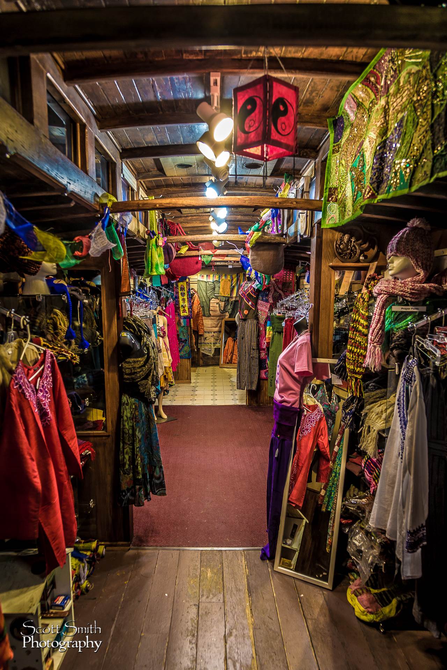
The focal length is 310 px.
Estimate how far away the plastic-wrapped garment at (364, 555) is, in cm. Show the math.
Edge pixels: (358, 521), (365, 582)
Real span ≈ 40.3 cm
Span in pixels = √((365 - 358)² + (582 - 521)²) = 61 px
Distance from the camera = focal length × real span / span in pixels = 310 × 40.3 / 61 = 204.8 cm
